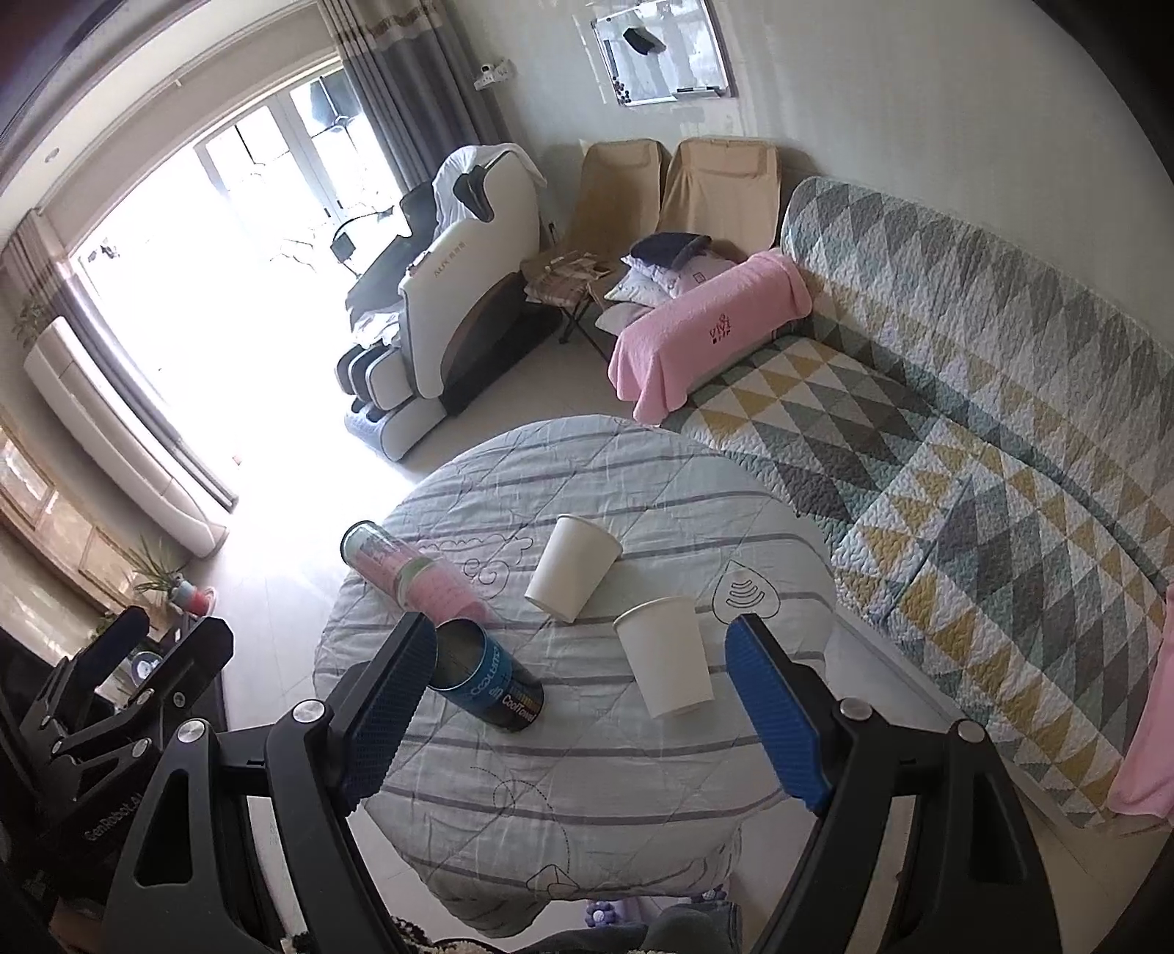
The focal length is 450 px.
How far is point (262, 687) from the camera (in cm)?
135.6
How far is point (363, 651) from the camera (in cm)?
47.6
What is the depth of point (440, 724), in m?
0.400
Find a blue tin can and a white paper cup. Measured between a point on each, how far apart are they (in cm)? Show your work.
Blue tin can: at (483, 680), depth ~ 31.6 cm
White paper cup: at (658, 634), depth ~ 34.2 cm
Difference in the image plane ~ 13.7 cm
Depth difference = 34.2 - 31.6 = 2.6 cm
Straight-line distance = sqrt(difference in the image plane**2 + depth difference**2) = sqrt(13.7**2 + 2.6**2) = 13.9 cm
